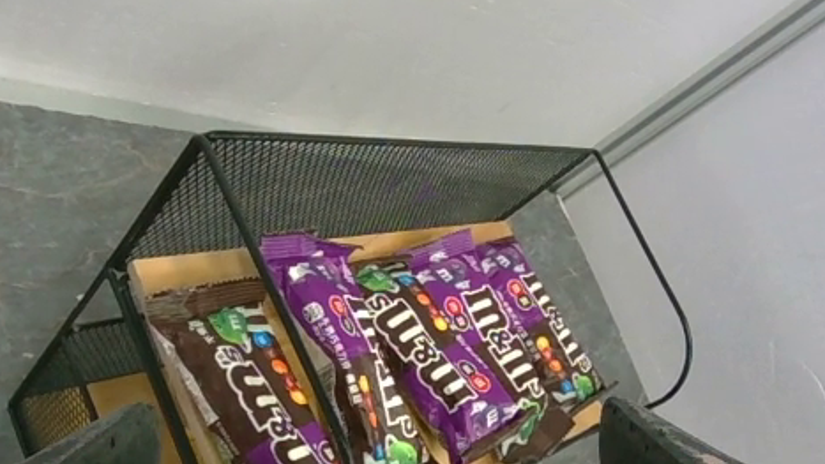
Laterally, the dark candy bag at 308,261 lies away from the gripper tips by 3.1 cm left.
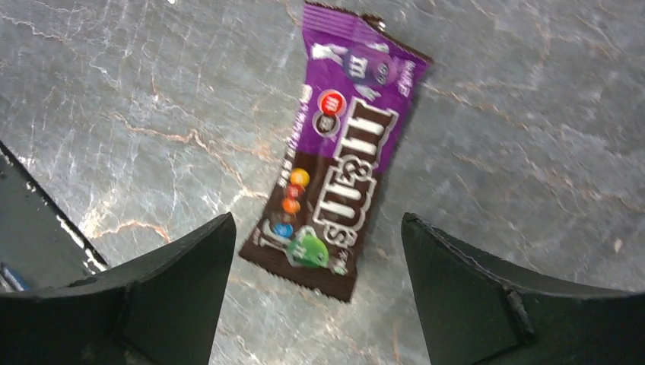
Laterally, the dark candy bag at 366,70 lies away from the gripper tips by 2.2 cm right.
